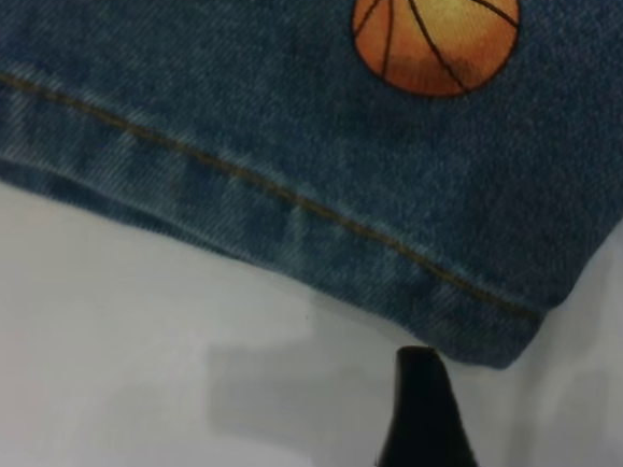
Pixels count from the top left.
Estimate depth: the point at (583, 66).
[A] 0.233 meters
[B] 0.127 meters
B
Compute the depth of the point at (260, 51) in camera coordinates.
[A] 0.079 meters
[B] 0.047 meters
[C] 0.131 meters
C
Tell me how far into the scene the point at (70, 227) sits, measured from the camera.
[A] 0.151 meters
[B] 0.082 meters
A
The point at (79, 47) — depth?
[A] 0.208 meters
[B] 0.132 meters
B
Does the gap between the lens and the point at (69, 239) exceed 0.07 meters?
[A] No
[B] Yes
B
